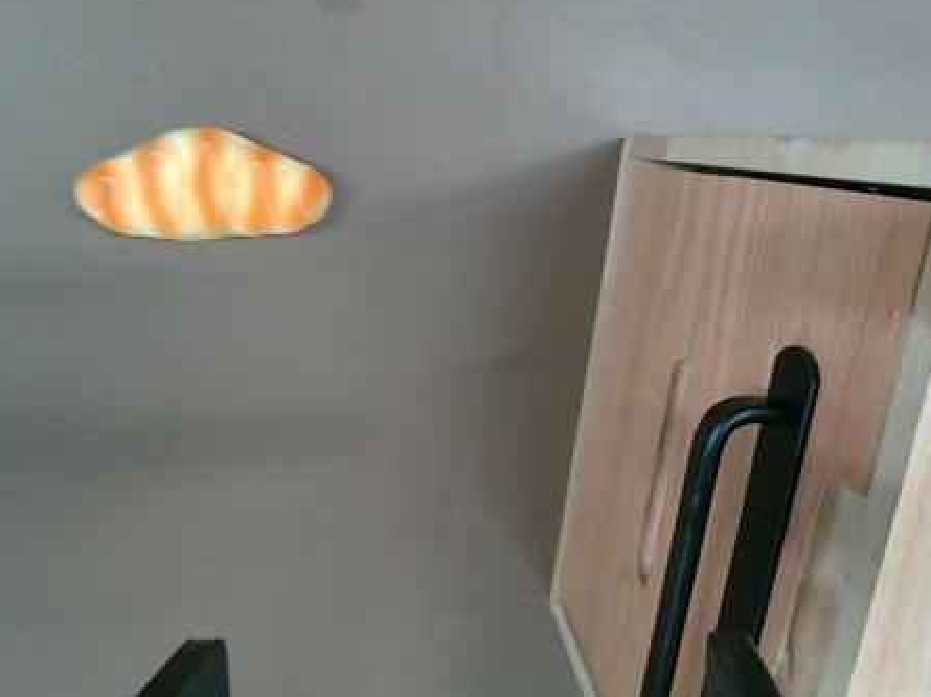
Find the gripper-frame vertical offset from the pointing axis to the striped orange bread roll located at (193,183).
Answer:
up by 0.096 m
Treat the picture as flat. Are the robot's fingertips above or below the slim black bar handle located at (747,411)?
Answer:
below
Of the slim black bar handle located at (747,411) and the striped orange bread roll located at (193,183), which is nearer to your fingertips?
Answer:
the slim black bar handle
